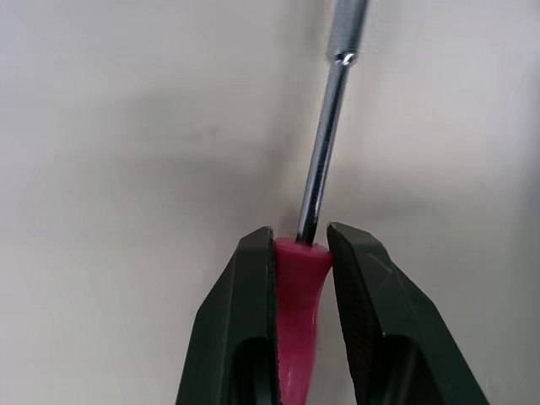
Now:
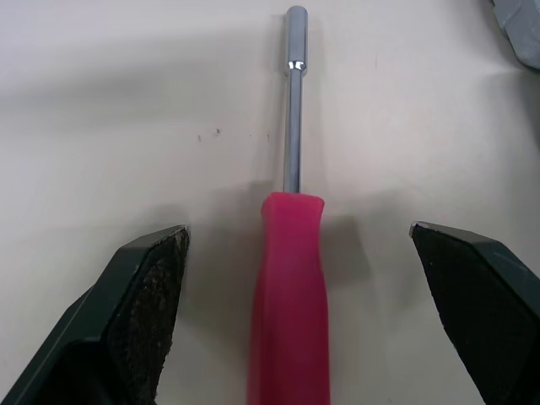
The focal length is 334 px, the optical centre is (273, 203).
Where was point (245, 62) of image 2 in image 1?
[260, 17]
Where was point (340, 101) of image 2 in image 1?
[365, 81]
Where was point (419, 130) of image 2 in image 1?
[447, 124]
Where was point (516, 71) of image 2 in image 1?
out of view
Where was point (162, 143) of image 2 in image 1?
[160, 126]
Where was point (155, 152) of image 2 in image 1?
[153, 137]
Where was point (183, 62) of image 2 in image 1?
[183, 15]
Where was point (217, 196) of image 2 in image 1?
[218, 191]
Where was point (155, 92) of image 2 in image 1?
[151, 58]
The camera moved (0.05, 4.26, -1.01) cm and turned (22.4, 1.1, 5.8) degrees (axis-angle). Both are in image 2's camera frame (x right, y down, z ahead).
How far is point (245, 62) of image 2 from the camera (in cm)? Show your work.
Match in image 1: (260, 17)
Lens distortion: small
With the camera's turn undone = (260, 17) rotated by (-22.4, -1.1, -5.8) degrees = (245, 166)
Parallax in y = 166 - 62 = 104 px
Pixels from centre = 166 - 203 = -37 px
Depth = (focal length * move down - pixels from centre * move ahead) / parallax = (334 * 4.26 - (-37) * (-1.01)) / 104 = (1422.84 - 37.37) / 104 = 1385.47 / 104 = 13.3 cm
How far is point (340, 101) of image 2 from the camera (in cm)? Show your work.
Match in image 1: (365, 81)
Lens distortion: small
With the camera's turn undone = (365, 81) rotated by (-22.4, -1.1, -5.8) degrees = (347, 209)
Parallax in y = 209 - 101 = 108 px
Pixels from centre = 209 - 203 = 6 px
Depth = (focal length * move down - pixels from centre * move ahead) / parallax = (334 * 4.26 - 6 * (-1.01)) / 108 = (1422.84 - (-6.06)) / 108 = 1428.9 / 108 = 13.2 cm
